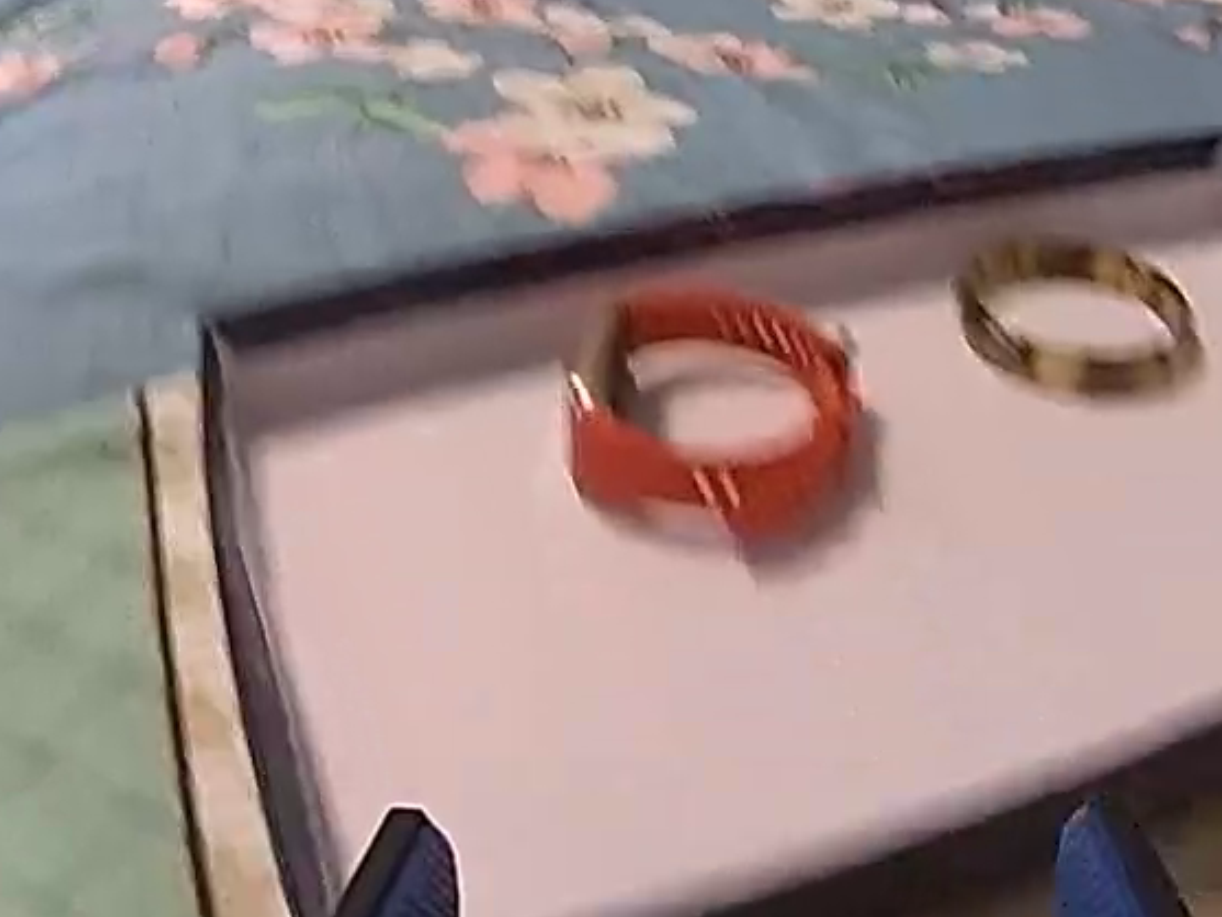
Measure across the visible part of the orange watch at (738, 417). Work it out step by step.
Physical span ≈ 6.1 cm
Edge pixels: (568, 375), (851, 445)
Span in the image = √((851 − 568)² + (445 − 375)²) = 292 px
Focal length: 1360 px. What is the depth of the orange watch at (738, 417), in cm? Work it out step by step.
Distance = focal length × physical span / span in the image = 1360 × 6.1 / 292 = 28.4 cm
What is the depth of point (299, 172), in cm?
52.6
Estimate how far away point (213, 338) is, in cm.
29.7
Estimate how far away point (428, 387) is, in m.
0.321
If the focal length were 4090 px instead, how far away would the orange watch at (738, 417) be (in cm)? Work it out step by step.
Distance = focal length × physical span / span in the image = 4090 × 6.1 / 292 = 85.4 cm
